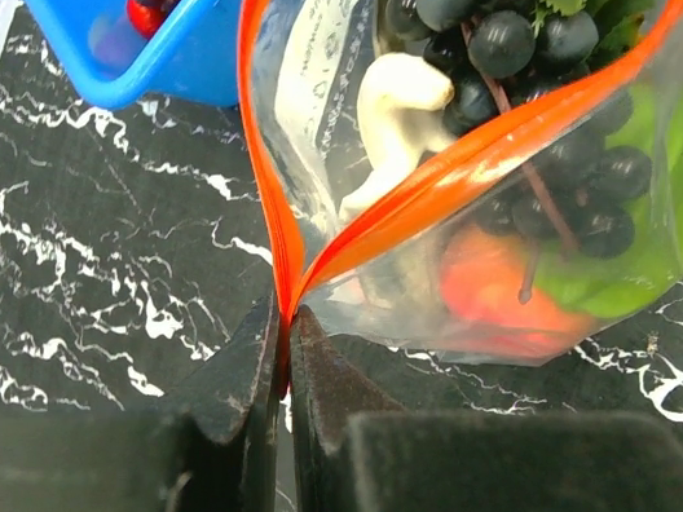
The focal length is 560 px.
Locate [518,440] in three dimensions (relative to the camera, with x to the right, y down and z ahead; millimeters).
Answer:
(10, 11, 34)

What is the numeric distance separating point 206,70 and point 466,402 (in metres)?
0.267

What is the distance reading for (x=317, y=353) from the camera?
0.348 feet

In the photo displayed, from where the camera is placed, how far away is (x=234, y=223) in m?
0.426

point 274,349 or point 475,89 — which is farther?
point 475,89

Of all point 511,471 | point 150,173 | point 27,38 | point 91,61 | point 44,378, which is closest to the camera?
point 511,471

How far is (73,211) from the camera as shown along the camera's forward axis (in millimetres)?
507

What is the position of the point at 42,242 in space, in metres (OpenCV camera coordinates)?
(-0.293, -0.013, 0.522)

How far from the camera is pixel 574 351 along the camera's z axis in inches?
12.69

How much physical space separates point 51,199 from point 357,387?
0.523 meters

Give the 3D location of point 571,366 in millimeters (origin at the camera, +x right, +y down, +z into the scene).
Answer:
(127, 61, 323)

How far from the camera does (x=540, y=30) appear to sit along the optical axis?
0.167 m

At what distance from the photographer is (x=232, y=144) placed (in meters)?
0.433

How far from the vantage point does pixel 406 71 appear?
171mm

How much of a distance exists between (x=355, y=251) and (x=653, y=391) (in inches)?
10.16

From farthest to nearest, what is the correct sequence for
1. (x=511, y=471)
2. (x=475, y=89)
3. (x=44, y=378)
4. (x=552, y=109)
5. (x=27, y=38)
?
1. (x=27, y=38)
2. (x=44, y=378)
3. (x=475, y=89)
4. (x=552, y=109)
5. (x=511, y=471)

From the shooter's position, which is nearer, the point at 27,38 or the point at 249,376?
the point at 249,376

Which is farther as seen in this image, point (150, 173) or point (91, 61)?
point (150, 173)

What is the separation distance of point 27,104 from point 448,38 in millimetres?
526

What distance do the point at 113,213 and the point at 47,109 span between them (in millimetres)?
153

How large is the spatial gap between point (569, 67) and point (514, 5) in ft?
0.083

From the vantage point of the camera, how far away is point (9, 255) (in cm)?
54.3

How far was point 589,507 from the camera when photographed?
32mm
